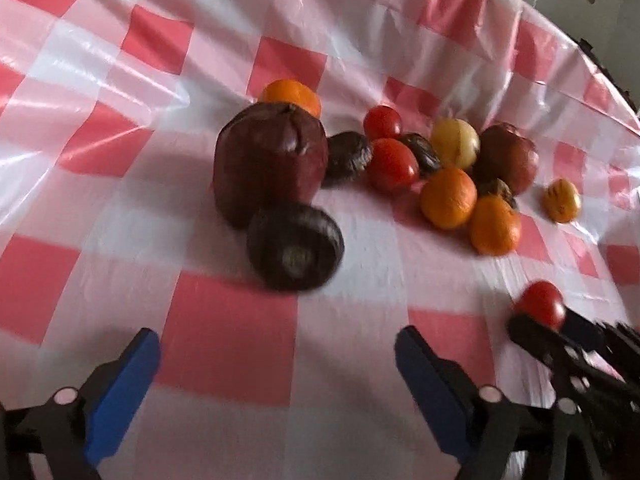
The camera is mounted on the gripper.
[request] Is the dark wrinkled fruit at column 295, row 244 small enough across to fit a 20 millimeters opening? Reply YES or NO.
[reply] NO
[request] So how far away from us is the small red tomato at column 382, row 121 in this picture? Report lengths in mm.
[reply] 212
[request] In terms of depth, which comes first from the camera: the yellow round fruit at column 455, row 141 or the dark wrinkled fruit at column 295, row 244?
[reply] dark wrinkled fruit
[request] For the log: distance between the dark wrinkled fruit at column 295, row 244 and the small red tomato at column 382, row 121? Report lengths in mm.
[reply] 146
